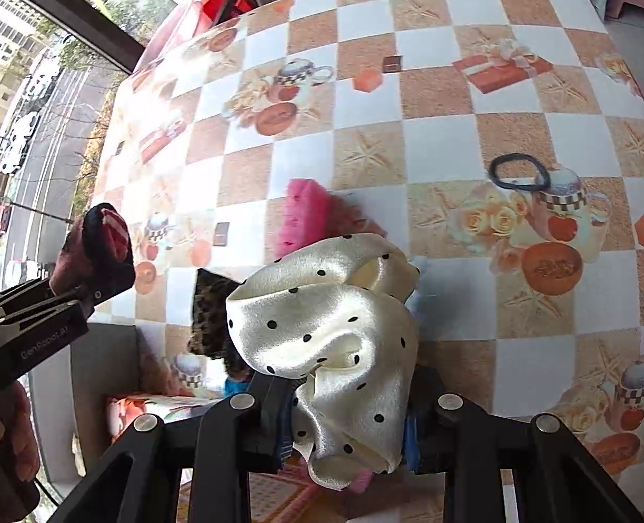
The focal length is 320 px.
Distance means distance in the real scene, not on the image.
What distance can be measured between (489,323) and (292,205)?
17.6 centimetres

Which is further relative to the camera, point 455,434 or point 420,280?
point 420,280

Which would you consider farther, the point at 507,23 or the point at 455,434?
the point at 507,23

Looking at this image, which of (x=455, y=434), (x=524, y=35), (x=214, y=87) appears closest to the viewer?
(x=455, y=434)

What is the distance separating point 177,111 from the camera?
0.399m

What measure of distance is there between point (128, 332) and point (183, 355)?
0.091 meters

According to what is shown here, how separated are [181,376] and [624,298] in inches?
16.96

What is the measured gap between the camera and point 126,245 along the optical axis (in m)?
0.202

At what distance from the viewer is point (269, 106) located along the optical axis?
13.08 inches

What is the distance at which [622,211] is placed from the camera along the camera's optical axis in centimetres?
18.0

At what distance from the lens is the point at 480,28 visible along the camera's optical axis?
250mm

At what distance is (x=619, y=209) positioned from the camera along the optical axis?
0.594ft

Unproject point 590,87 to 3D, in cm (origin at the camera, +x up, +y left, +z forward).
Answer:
(16.9, -25.5, 19.8)

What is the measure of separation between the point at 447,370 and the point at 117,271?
25.0cm

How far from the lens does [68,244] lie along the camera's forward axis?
167 millimetres

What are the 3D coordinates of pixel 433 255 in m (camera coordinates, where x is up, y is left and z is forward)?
(0.004, -0.087, 0.242)

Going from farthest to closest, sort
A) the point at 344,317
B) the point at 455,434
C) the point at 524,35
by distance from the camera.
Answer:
the point at 524,35 > the point at 344,317 > the point at 455,434

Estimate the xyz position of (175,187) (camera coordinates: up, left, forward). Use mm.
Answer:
(91, 183, 369)

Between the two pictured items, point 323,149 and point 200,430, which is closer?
point 200,430

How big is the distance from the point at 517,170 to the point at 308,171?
18.8 centimetres

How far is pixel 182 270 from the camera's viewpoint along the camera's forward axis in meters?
0.340

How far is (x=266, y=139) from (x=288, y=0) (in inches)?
9.31

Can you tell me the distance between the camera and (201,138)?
36.7 centimetres
